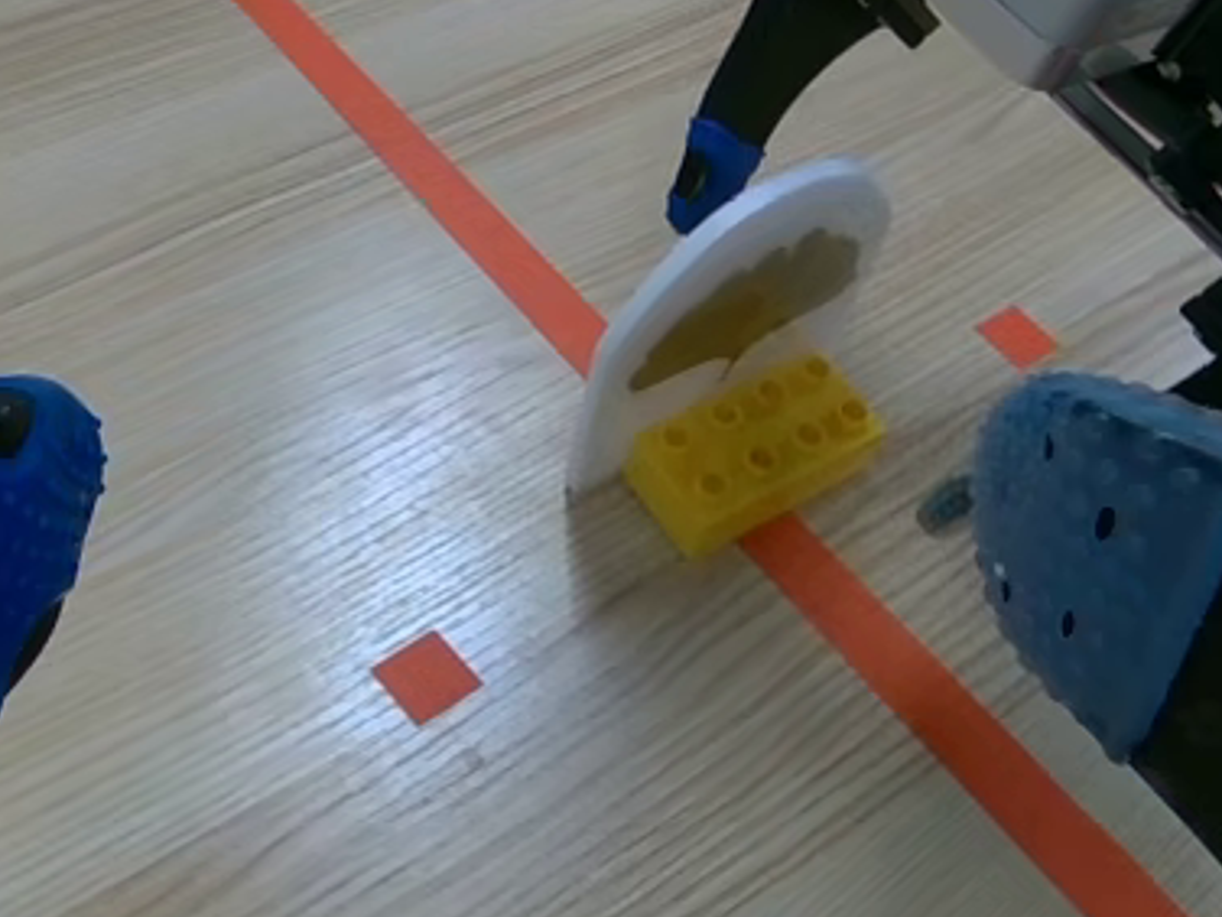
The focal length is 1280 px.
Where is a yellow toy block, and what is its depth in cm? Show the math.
Pixel: (791, 434)
Opposite edges: (648, 507), (859, 397)
Span in the image = sqrt((859 - 648)^2 + (507 - 397)^2) = 238 px
Actual span: about 6.5 cm
Depth = focal length * actual span / span in the image = 1280 * 6.5 / 238 = 35.0 cm
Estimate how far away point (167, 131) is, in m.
0.448
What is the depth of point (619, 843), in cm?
29.0
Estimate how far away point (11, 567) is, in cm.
10.4
